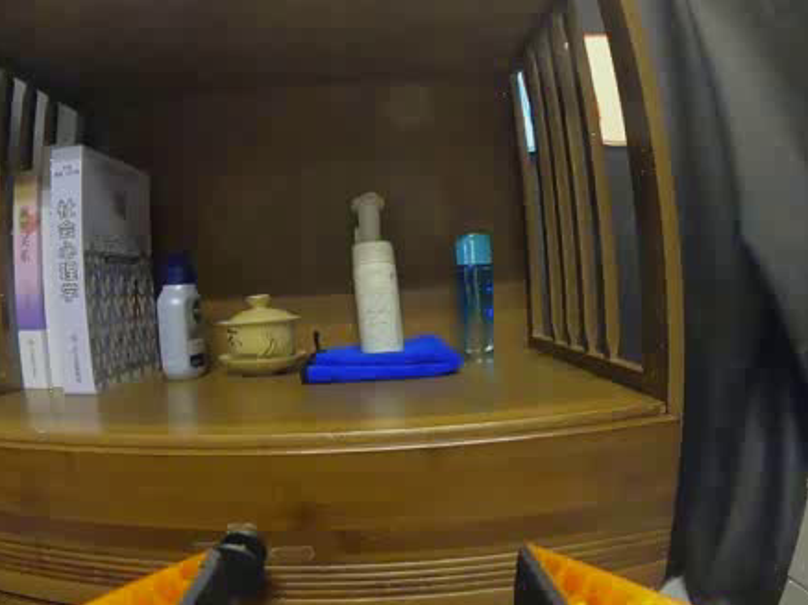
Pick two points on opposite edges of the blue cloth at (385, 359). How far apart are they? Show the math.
Physical size ≈ 13.2 cm
Edges: (305, 367), (458, 353)
Apparent size = √((458 - 305)² + (367 - 353)²) = 154 px
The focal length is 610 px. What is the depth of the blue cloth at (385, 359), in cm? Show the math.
Distance = focal length × physical size / apparent size = 610 × 13.2 / 154 = 52.3 cm
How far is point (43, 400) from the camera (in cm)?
45.2
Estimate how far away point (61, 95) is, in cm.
59.4
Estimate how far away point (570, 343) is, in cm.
53.3
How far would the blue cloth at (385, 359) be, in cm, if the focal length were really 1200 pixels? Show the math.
Distance = focal length × physical size / apparent size = 1200 × 13.2 / 154 = 102.9 cm
